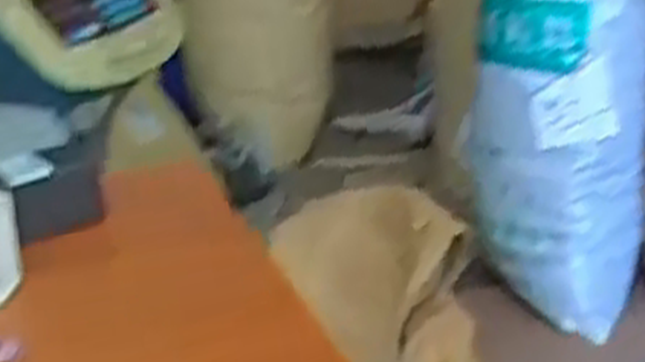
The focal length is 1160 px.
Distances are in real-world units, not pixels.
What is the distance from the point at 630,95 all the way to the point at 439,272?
1.679ft

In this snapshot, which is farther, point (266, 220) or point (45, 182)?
point (266, 220)

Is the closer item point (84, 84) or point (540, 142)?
point (84, 84)

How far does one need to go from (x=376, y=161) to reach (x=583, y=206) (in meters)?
0.661

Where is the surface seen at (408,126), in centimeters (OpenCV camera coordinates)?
(17.6, -11.3, 237.3)

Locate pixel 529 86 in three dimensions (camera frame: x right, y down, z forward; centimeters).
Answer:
(29.3, -13.4, 164.8)

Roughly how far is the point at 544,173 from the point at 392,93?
43.02 inches

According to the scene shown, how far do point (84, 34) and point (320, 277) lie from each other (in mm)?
441

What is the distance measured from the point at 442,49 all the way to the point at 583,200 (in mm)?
602

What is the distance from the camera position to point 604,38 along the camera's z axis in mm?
1588

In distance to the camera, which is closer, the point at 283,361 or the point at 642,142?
the point at 283,361

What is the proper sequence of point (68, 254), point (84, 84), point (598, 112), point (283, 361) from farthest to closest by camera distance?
point (598, 112) > point (84, 84) > point (68, 254) > point (283, 361)

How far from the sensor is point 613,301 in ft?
5.645

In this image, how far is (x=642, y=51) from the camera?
64.08 inches

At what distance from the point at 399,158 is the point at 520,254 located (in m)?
0.634

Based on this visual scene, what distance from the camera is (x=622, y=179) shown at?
5.493 ft

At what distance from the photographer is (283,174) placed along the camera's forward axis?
91.56 inches

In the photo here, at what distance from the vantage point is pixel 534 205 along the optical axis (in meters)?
1.682

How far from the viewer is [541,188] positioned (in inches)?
66.18

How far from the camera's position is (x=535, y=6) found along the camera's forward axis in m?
1.583

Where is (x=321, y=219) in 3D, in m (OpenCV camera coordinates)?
(-0.001, 0.046, 1.406)

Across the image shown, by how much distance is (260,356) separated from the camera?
63.2cm

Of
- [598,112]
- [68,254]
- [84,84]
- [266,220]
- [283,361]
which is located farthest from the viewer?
[266,220]
